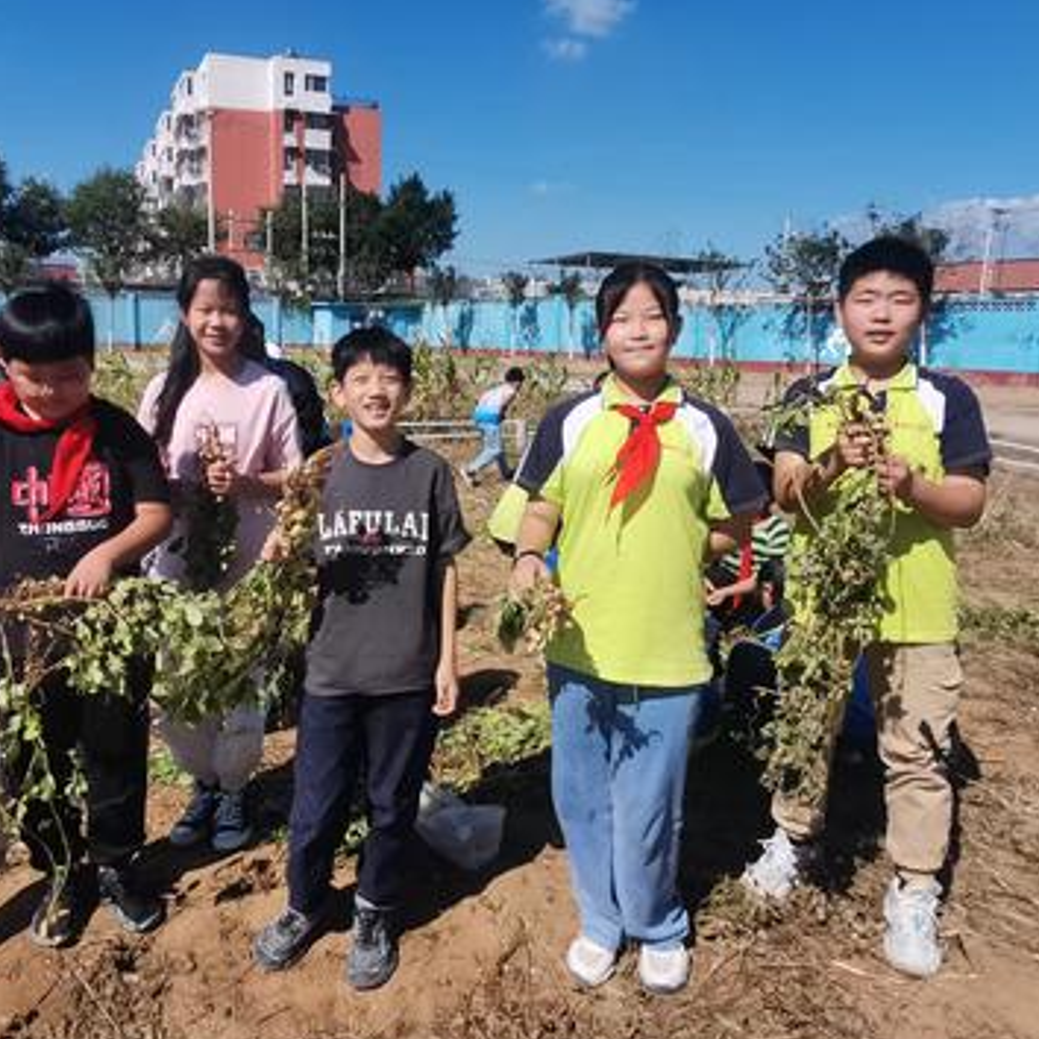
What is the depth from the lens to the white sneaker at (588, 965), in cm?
277.3
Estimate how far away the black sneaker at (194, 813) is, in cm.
348.6
